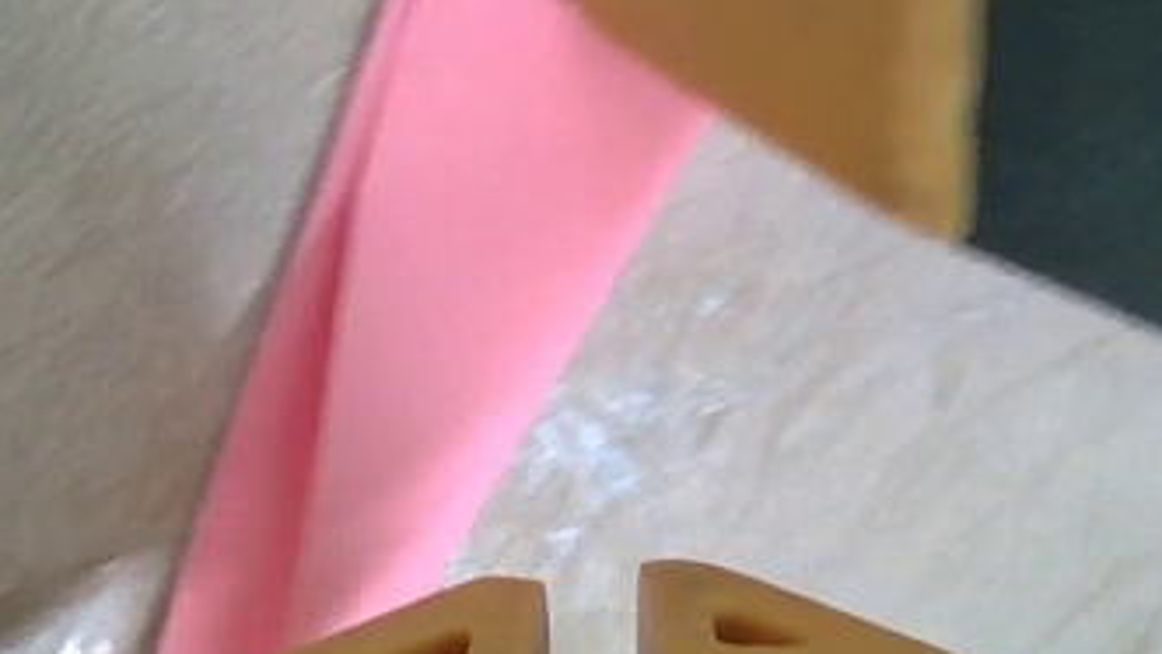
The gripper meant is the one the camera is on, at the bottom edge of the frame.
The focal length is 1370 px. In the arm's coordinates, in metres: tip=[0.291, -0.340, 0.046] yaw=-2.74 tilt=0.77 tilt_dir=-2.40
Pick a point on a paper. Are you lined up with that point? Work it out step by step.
Paper: pixel (498, 208)
Spot straight below the gripper: (368, 490)
Gap right in the picture: about 0.014 m
Gap up in the picture: about 0.022 m
Picture right, in the arm's axes = (cos(yaw), sin(yaw)) = (cos(-2.74), sin(-2.74)) = (-0.920, -0.391)
Picture up, in the arm's axes = (-sin(yaw), cos(yaw)) = (0.391, -0.920)
Move = gap right * picture right + gap up * picture up = 0.014 * (-0.920, -0.391) + 0.022 * (0.391, -0.920) = (-0.004, -0.026) m
Target = tip + move = (0.291, -0.340) + (-0.004, -0.026) = (0.287, -0.366) m
Length of the move = sqrt((-0.004)^2 + (-0.026)^2) = 0.026 m
Lined up (within 0.02 m)? 0.026 >= 0.02, so no
